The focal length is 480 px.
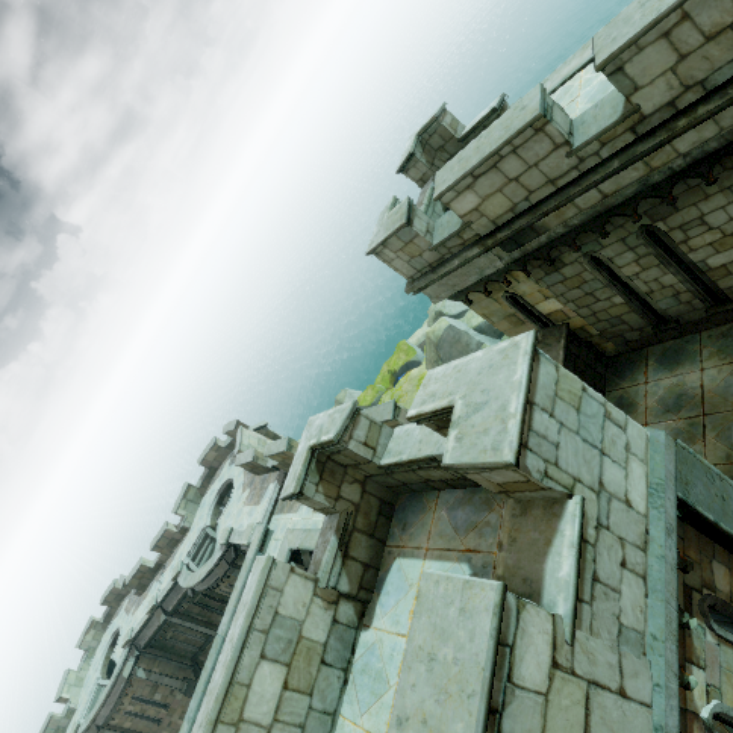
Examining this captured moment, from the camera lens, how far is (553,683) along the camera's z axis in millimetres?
3414

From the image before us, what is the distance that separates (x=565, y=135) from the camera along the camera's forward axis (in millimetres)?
7540

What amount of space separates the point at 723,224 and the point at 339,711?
9172 millimetres

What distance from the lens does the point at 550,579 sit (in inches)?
153

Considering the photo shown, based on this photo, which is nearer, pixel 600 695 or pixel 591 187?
pixel 600 695

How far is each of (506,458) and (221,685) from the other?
165 inches

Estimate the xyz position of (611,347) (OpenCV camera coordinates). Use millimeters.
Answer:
(5465, -407, 11570)

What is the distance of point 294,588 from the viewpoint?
600cm

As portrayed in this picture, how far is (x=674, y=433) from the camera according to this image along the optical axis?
967 centimetres

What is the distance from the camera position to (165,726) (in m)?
30.1

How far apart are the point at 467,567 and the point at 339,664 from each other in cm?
218

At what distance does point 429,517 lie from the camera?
6.49m

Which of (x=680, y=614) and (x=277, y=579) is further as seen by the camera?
(x=277, y=579)

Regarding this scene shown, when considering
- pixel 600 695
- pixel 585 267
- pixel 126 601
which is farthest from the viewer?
pixel 126 601

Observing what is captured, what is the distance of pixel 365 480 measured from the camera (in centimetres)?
700

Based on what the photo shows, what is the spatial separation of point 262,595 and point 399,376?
1344 inches

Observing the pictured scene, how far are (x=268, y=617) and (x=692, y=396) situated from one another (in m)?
8.72

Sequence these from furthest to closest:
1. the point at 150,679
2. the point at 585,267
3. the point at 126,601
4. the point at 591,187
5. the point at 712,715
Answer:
the point at 126,601
the point at 150,679
the point at 585,267
the point at 591,187
the point at 712,715

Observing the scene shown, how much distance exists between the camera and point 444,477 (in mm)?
6149

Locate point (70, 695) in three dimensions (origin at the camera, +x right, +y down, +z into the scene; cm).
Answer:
(-2137, 2378, 3243)

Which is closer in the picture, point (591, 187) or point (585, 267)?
point (591, 187)

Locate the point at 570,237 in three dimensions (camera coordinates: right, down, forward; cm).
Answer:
(362, -232, 921)

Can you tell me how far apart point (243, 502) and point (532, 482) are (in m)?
24.4
